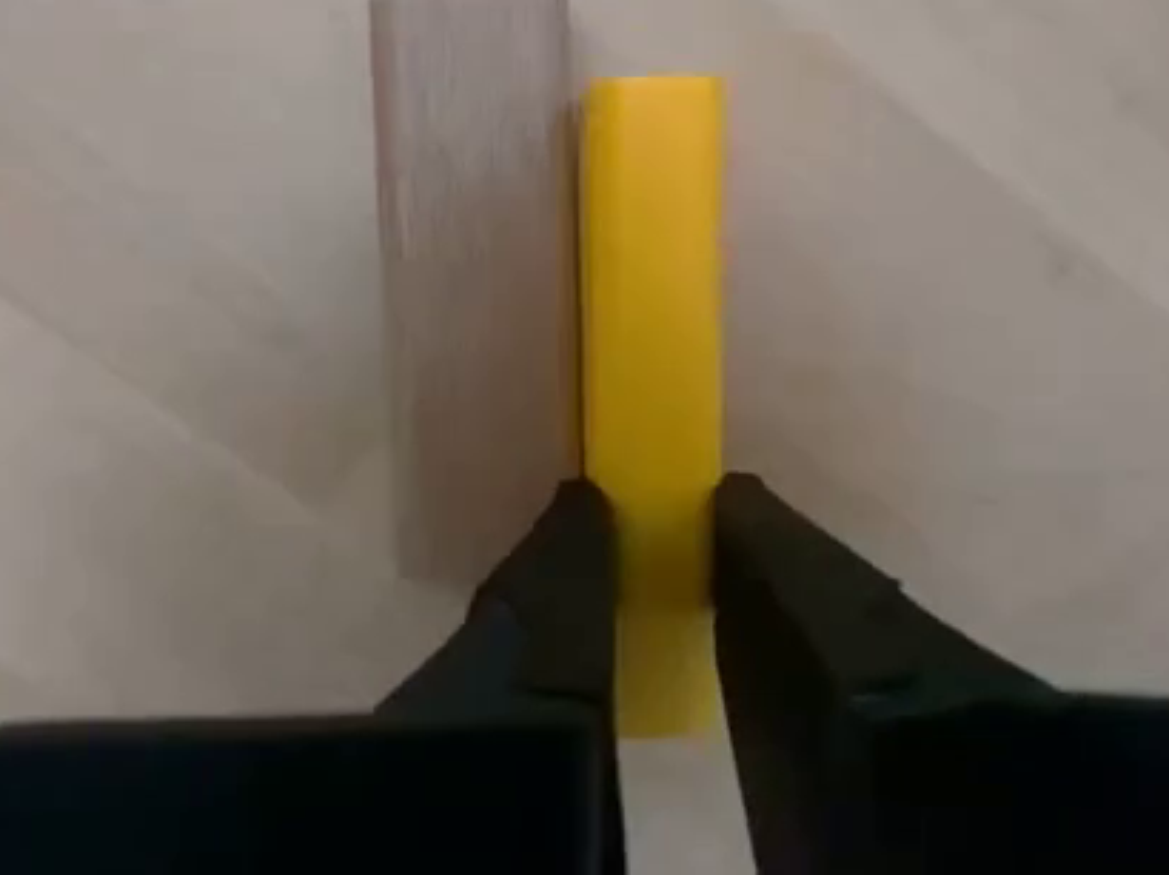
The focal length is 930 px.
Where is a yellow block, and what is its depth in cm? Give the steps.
Position in the image: (648, 115)
Endpoints: (650, 78), (650, 733)
Span in the image = 733 − 78 = 655 px
True span ≈ 7.6 cm
Depth = focal length × true span / span in the image = 930 × 7.6 / 655 = 10.8 cm
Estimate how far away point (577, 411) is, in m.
0.121
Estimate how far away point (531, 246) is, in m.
0.120
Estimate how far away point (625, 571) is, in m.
0.108
